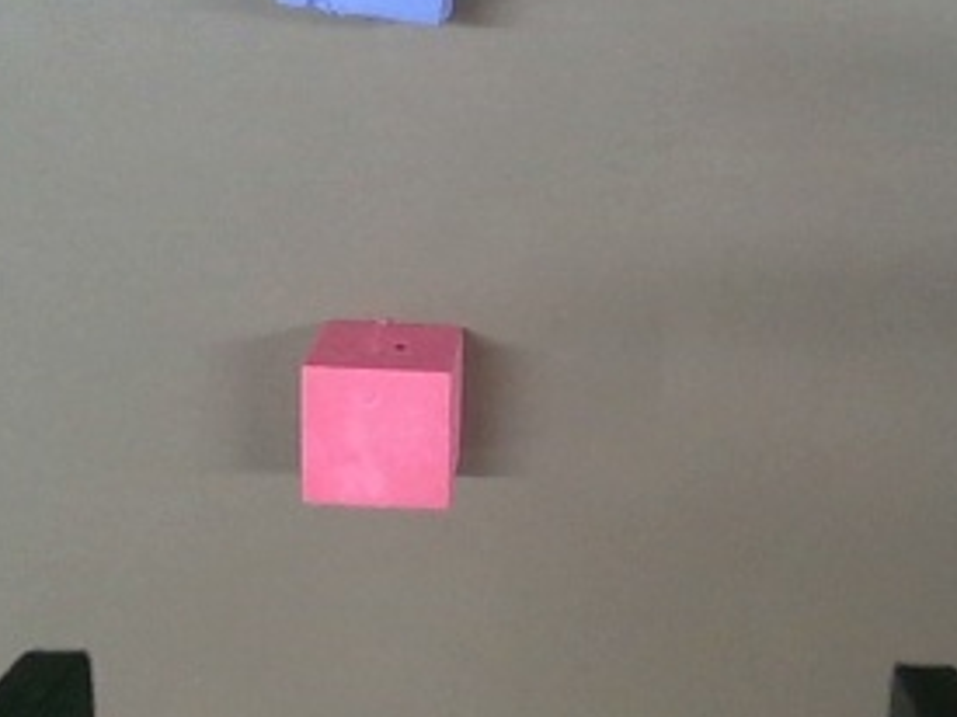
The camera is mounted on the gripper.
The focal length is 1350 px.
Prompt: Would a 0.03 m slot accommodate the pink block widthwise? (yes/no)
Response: No

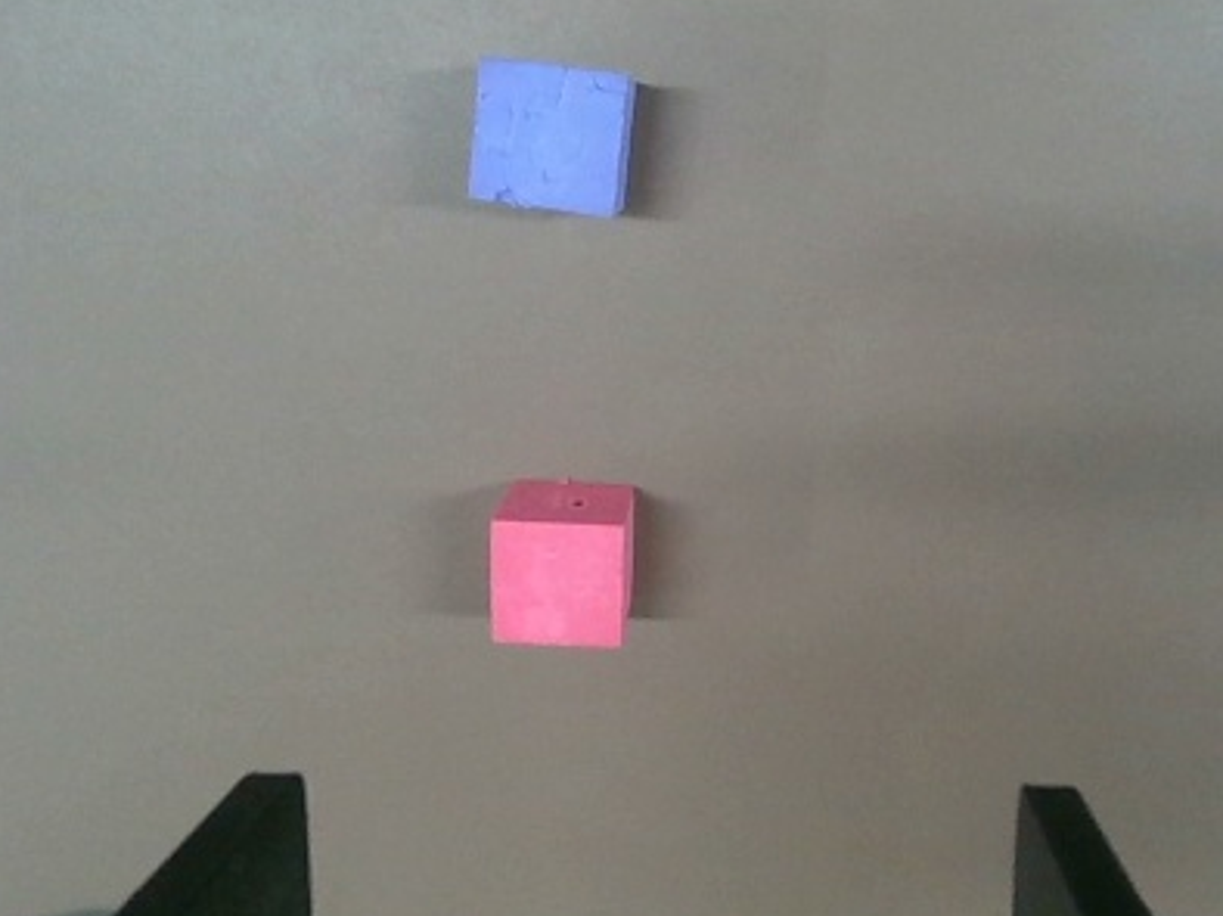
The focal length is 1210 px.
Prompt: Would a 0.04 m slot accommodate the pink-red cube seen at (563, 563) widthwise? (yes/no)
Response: No

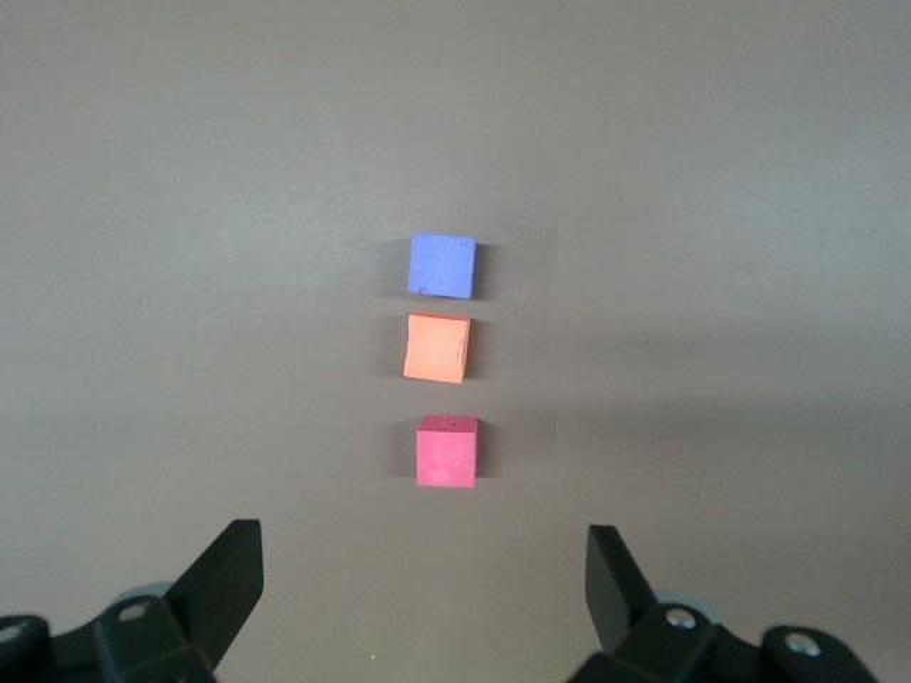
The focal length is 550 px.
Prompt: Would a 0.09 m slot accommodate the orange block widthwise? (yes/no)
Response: Yes

